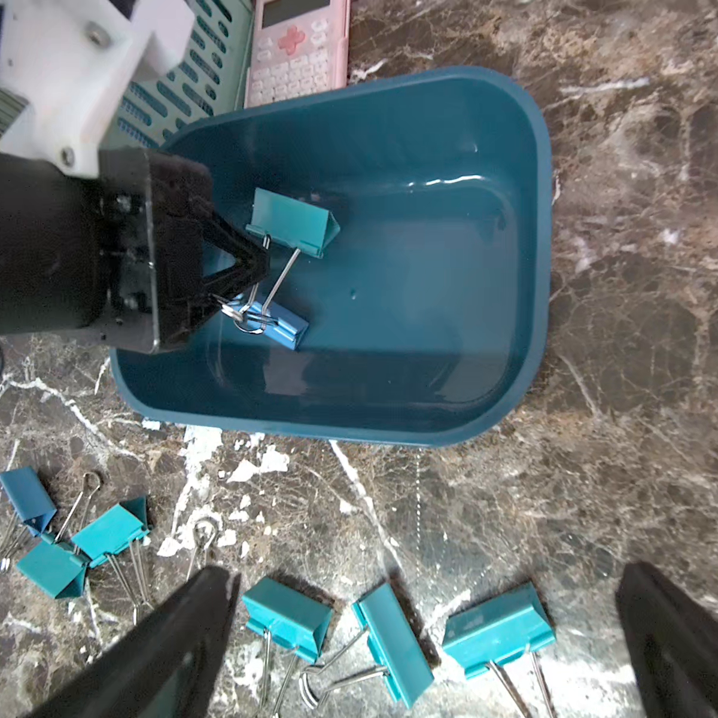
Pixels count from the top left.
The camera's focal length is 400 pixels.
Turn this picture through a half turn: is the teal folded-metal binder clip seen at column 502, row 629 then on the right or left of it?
Left
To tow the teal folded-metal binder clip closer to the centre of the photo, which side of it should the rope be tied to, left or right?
Left
